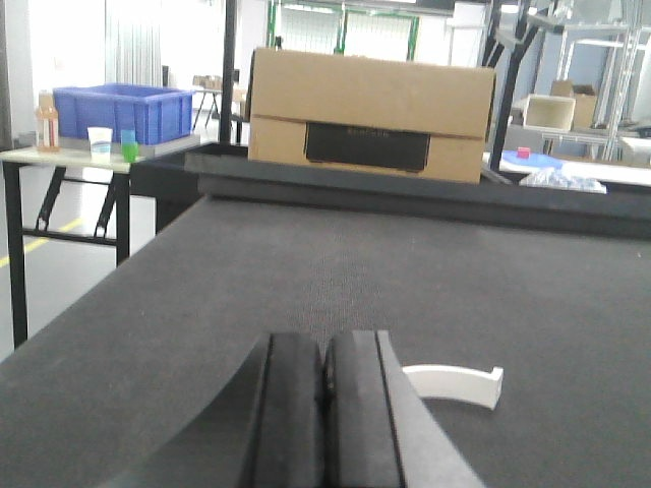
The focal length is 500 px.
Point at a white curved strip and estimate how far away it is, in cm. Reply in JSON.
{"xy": [458, 383], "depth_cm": 41.6}
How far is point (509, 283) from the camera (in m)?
0.691
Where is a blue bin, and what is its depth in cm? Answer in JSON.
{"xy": [159, 112], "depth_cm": 165.2}
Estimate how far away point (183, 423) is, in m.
0.363
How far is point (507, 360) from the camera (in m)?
0.488
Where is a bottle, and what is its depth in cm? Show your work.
Pixel: (46, 112)
Edges: (47, 92), (47, 150)
Size in the image = 150 − 92 = 58 px
Physical size ≈ 18.3 cm
Distance from the camera = focal length × physical size ÷ size in the image = 500 × 18.3 ÷ 58 = 157.8 cm
